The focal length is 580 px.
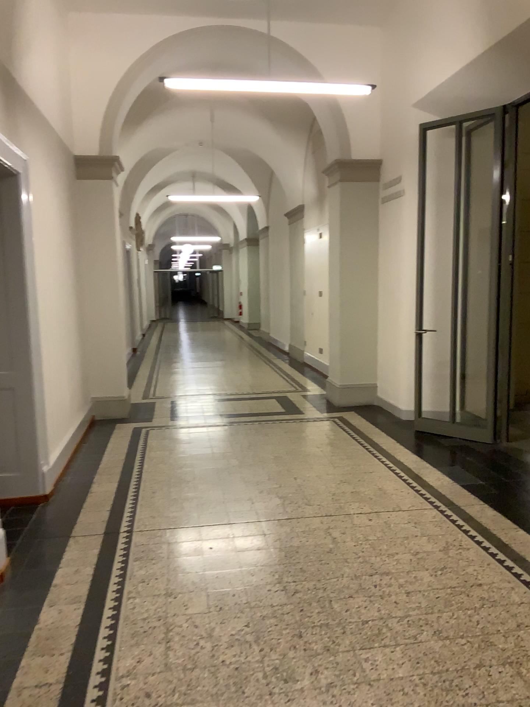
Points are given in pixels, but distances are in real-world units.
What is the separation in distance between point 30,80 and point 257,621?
13.2 ft

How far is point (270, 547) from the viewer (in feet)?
11.4

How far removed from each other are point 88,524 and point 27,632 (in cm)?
116

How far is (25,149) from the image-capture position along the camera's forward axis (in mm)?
4020

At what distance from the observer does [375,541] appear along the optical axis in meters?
3.51

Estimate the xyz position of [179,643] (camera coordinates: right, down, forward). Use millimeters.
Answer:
(-370, 1303, 2555)

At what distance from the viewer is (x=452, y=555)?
10.9 feet

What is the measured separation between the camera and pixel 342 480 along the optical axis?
4590mm

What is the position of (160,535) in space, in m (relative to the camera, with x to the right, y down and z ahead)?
(-0.65, 1.18, 3.64)

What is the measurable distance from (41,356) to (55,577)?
223cm

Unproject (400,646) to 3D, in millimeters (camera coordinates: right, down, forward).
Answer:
(590, 1299, 2523)

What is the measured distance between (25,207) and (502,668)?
386 cm

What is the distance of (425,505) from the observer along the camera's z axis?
404 cm

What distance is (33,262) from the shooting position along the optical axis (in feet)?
13.9

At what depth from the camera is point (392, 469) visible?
4816 mm

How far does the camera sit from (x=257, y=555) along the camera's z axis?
3.36m

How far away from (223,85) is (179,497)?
9.77ft
